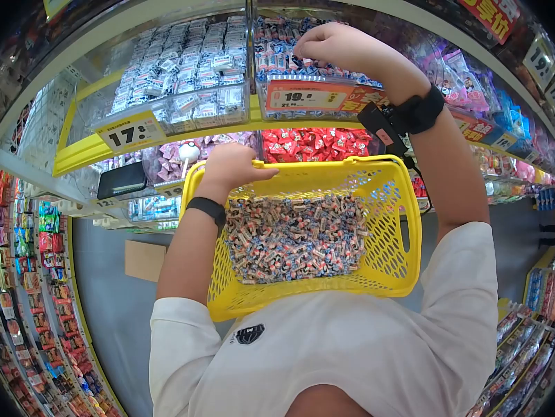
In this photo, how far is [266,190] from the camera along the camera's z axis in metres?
0.503

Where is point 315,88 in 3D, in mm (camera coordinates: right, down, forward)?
(42, -136, 210)

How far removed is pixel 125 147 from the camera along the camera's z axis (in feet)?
0.811

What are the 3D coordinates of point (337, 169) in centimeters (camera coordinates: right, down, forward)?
(12.5, -8.1, 42.4)

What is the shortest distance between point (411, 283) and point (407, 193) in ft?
0.652

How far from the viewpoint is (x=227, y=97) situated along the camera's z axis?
0.246 meters

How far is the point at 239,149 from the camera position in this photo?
14.56 inches

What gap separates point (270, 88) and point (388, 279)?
48.2 cm

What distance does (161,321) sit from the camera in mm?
219

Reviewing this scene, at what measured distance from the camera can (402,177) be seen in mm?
415

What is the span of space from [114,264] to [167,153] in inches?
49.67

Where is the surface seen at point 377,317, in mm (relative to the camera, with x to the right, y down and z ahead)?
(120, 128, 209)

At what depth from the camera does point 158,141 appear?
257 millimetres

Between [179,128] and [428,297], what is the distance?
16.05 inches

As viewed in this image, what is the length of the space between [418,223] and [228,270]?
48.9 cm

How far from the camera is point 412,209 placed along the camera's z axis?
0.404 m

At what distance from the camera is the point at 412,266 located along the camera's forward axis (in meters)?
0.393
